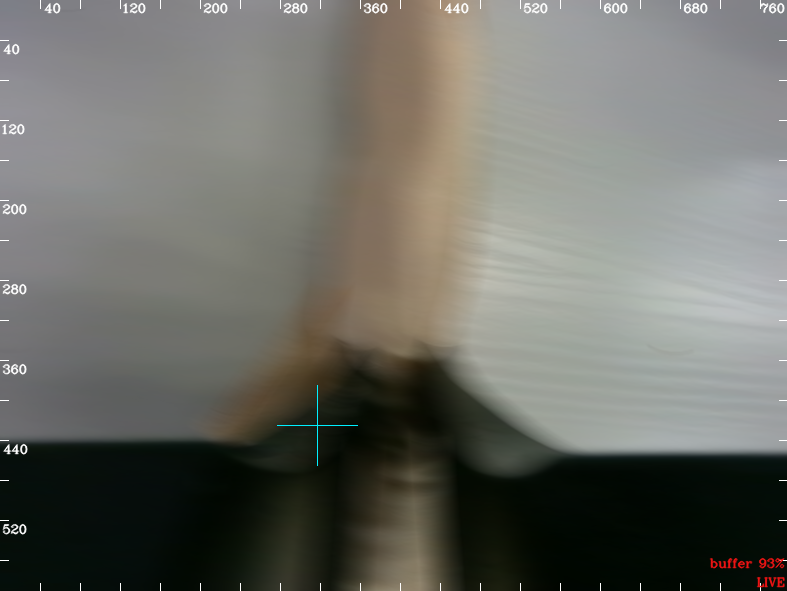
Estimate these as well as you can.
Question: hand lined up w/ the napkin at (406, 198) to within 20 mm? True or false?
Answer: false

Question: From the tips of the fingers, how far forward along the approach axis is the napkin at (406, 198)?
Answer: approximately 28 mm

